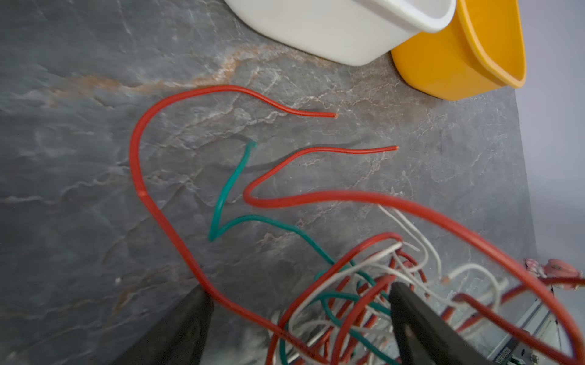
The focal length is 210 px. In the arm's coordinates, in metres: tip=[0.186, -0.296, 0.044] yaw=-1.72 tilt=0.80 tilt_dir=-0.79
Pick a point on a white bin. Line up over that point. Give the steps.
White bin: pixel (346, 31)
Where the gripper would land: (265, 279)
Offset right in the image ~ 0.029 m
Offset up in the image ~ 0.135 m
Image right, in the arm's axes = (cos(yaw), sin(yaw)) = (cos(-1.72), sin(-1.72)) = (-0.149, -0.989)
Image up, in the arm's axes = (-sin(yaw), cos(yaw)) = (0.989, -0.149)
Move = offset right * image right + offset up * image up = 0.029 * (-0.149, -0.989) + 0.135 * (0.989, -0.149) = (0.129, -0.049) m
Target = tip + move = (0.186, -0.296) + (0.129, -0.049) = (0.315, -0.345) m
Distance to move = sqrt(0.129**2 + (-0.049)**2) = 0.138 m
Lined up to begin with (within 0.02 m)? 0.138 >= 0.02, so no
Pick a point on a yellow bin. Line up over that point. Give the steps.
Yellow bin: pixel (458, 62)
Where the gripper would land: (265, 279)
Offset right in the image ~ 0.143 m
Offset up in the image ~ 0.150 m
Image right, in the arm's axes = (cos(yaw), sin(yaw)) = (cos(-1.72), sin(-1.72)) = (-0.149, -0.989)
Image up, in the arm's axes = (-sin(yaw), cos(yaw)) = (0.989, -0.149)
Move = offset right * image right + offset up * image up = 0.143 * (-0.149, -0.989) + 0.150 * (0.989, -0.149) = (0.127, -0.164) m
Target = tip + move = (0.186, -0.296) + (0.127, -0.164) = (0.313, -0.460) m
Distance to move = sqrt(0.127**2 + (-0.164)**2) = 0.207 m
Lined up to begin with (within 0.02 m)? 0.207 >= 0.02, so no
